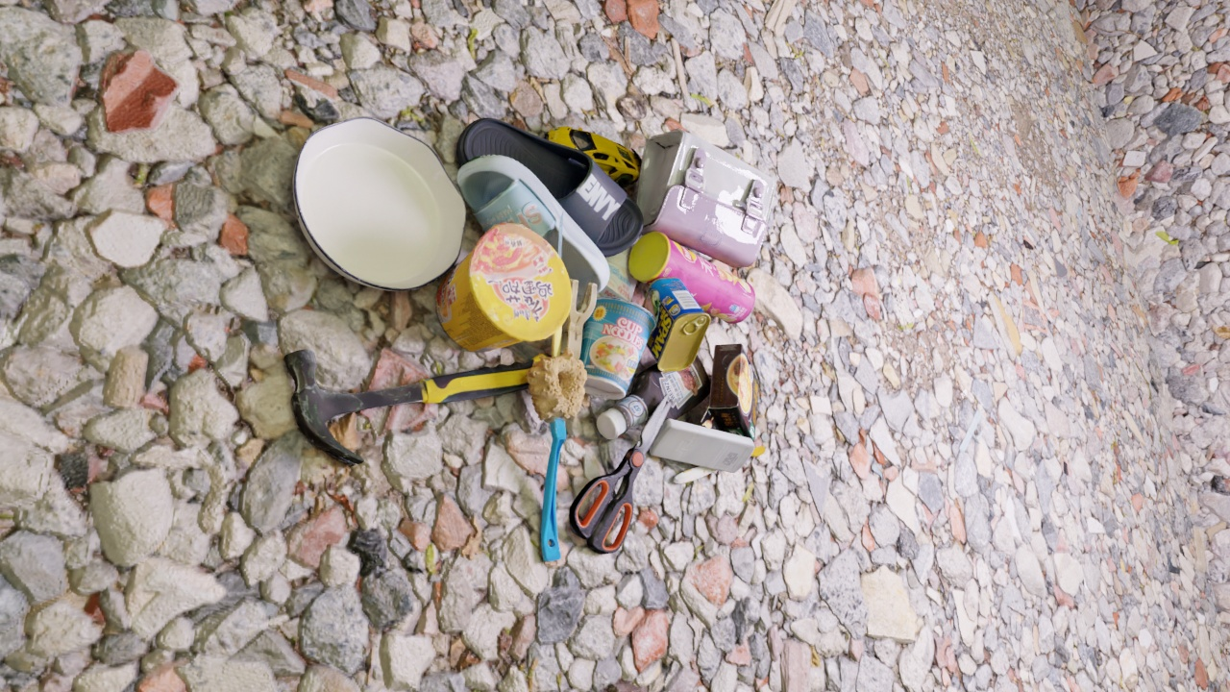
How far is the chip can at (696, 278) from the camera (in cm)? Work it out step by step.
Edges: (631, 248), (753, 308)
Real size across the view ≈ 19.6 cm
Size in the image = √((753 - 631)² + (308 - 248)²) = 136 px
Focal length ≈ 880 px
Depth = focal length · real size / size in the image = 880 · 19.6 / 136 = 126.8 cm
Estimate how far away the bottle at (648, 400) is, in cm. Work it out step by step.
Edges: (597, 417), (707, 378)
Real size across the view ≈ 15.9 cm
Size in the image = √((707 - 597)² + (417 - 378)²) = 117 px
Depth = focal length · real size / size in the image = 880 · 15.9 / 117 = 119.6 cm
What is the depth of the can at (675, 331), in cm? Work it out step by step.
Edges: (678, 279), (676, 371)
Real size across the view ≈ 12.4 cm
Size in the image = √((678 - 676)² + (371 - 279)²) = 92 px
Depth = focal length · real size / size in the image = 880 · 12.4 / 92 = 118.6 cm
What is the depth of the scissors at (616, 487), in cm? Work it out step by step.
Edges: (664, 398), (599, 553)
Real size across the view ≈ 21.5 cm
Size in the image = √((664 - 599)² + (553 - 398)²) = 168 px
Depth = focal length · real size / size in the image = 880 · 21.5 / 168 = 112.6 cm
